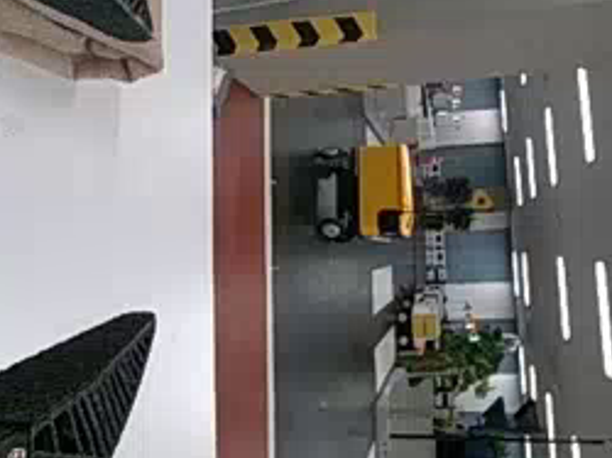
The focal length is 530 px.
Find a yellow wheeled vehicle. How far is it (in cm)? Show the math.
Pixel: (365, 194)
Endpoints: (360, 147), (367, 235)
Size in pixels = sqrt((367 - 360)^2 + (235 - 147)^2) = 88 px
Actual size ≈ 71.7 cm
Depth = focal length * actual size / size in pixels = 530 * 71.7 / 88 = 431.8 cm
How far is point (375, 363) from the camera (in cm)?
689.3
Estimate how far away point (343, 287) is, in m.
5.255
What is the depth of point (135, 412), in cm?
46.5
